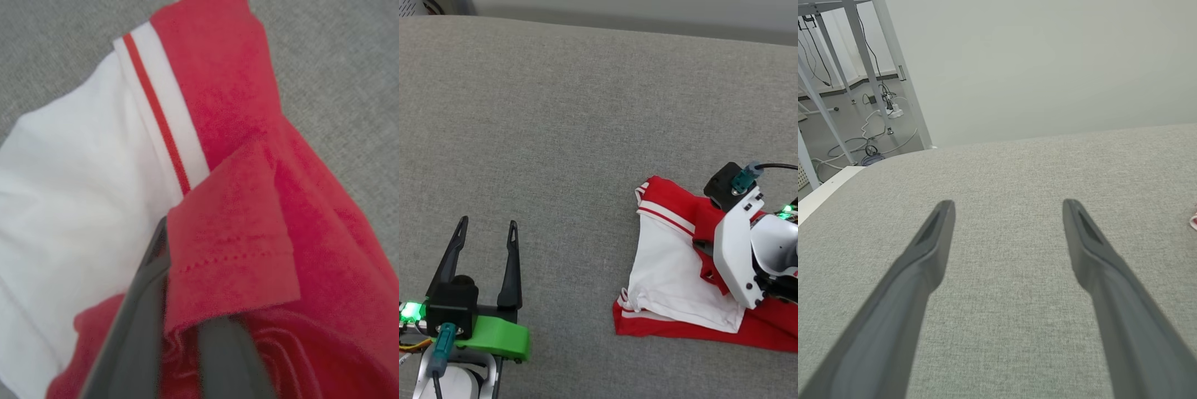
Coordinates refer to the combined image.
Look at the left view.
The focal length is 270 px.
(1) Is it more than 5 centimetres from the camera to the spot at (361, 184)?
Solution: Yep.
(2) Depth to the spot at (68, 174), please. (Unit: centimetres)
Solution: 11
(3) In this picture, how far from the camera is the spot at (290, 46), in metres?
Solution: 0.12
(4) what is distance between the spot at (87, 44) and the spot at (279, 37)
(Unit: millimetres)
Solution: 89
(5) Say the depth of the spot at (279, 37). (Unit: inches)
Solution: 5
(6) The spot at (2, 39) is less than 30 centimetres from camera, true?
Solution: Yep.
